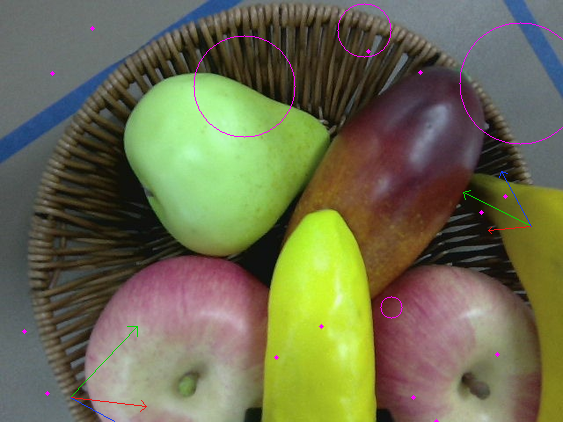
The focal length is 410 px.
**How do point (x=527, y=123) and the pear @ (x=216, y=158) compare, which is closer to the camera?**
The pear @ (x=216, y=158), I think.

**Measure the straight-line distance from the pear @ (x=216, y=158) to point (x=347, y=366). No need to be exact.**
Straight line: 86 millimeters.

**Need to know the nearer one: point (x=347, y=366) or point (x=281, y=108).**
I'd say point (x=347, y=366).

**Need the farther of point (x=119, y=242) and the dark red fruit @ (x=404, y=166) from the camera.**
Point (x=119, y=242).

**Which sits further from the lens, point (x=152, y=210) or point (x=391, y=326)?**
Point (x=152, y=210) is further away.

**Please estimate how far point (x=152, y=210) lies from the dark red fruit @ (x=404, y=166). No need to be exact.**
About 131 millimeters apart.

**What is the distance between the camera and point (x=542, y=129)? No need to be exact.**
That's 233 millimeters.

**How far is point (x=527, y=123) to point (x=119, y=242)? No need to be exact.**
Roughly 234 millimeters.

